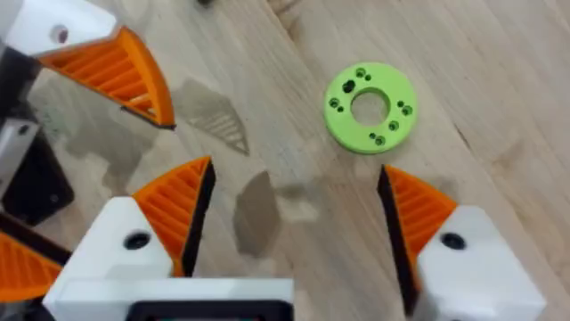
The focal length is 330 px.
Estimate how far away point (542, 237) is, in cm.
30.6
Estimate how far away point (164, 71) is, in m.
0.36
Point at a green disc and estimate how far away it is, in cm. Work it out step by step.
Position in the image: (370, 77)
Opposite edges: (324, 108), (417, 108)
Size in the image = 417 - 324 = 93 px
Real size ≈ 8.7 cm
Depth = focal length · real size / size in the image = 330 · 8.7 / 93 = 30.9 cm
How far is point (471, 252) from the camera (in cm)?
13.6
